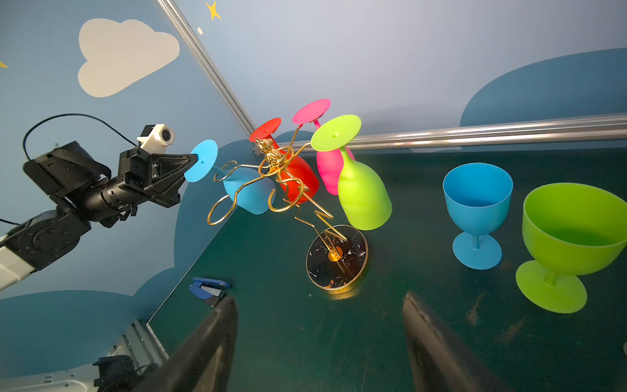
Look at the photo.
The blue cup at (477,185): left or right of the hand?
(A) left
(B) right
B
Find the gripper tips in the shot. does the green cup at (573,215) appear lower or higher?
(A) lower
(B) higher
B
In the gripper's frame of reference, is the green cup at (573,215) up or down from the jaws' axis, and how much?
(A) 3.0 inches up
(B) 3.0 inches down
B
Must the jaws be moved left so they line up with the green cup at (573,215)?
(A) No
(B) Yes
A
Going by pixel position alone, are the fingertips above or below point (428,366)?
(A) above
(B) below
A
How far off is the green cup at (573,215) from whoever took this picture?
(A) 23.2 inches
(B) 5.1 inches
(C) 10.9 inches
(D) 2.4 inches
C
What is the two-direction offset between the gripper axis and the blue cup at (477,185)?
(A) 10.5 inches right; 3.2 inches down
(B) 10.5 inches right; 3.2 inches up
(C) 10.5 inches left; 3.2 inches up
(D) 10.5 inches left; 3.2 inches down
A
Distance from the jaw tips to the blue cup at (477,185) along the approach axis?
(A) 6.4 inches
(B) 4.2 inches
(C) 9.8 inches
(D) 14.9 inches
C
